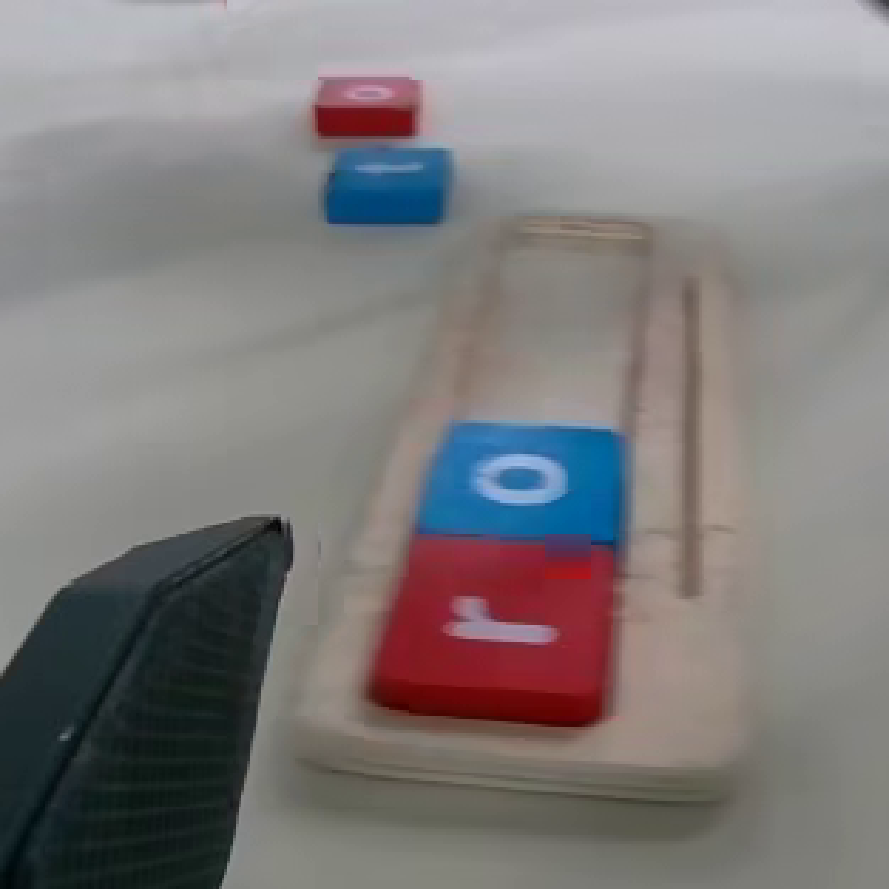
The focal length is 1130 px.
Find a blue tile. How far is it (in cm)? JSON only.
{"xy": [379, 183], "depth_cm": 26.6}
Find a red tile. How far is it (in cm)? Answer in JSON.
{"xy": [498, 629], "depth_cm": 14.3}
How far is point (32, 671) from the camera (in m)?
0.07
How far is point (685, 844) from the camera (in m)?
0.13
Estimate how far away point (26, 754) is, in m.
0.06
